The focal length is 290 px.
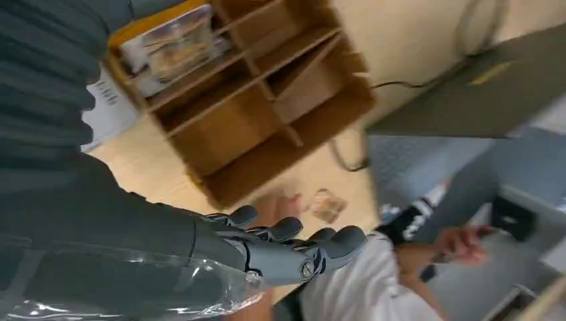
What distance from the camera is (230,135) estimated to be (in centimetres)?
30.8

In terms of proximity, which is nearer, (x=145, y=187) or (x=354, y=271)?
(x=145, y=187)

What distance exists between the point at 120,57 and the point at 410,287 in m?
0.883

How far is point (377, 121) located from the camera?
0.494 metres

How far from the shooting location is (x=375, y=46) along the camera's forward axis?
42.7 cm

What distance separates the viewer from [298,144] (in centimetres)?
28.5

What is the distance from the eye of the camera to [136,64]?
0.248 m

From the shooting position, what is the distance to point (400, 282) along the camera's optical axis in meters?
0.823

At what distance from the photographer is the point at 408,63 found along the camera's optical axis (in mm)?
474

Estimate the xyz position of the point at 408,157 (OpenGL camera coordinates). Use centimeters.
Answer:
(24.3, 1.0, -56.0)

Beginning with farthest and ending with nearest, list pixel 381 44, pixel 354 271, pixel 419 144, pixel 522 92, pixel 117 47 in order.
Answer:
1. pixel 354 271
2. pixel 419 144
3. pixel 381 44
4. pixel 522 92
5. pixel 117 47

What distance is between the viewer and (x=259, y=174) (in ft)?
0.917

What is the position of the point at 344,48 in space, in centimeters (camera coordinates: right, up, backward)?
(6.4, 11.8, -29.9)

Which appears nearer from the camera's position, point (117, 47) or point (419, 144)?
point (117, 47)

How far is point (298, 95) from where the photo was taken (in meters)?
0.322

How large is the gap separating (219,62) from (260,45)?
0.066 m

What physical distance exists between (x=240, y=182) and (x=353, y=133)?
264 millimetres

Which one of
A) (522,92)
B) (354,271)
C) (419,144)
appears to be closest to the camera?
(522,92)

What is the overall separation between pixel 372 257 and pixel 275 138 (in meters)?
0.589

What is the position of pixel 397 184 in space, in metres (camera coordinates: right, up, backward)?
(0.233, -0.046, -0.589)

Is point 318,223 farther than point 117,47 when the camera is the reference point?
Yes

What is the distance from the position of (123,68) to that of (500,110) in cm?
38.2

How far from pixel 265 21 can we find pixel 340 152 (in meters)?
0.252
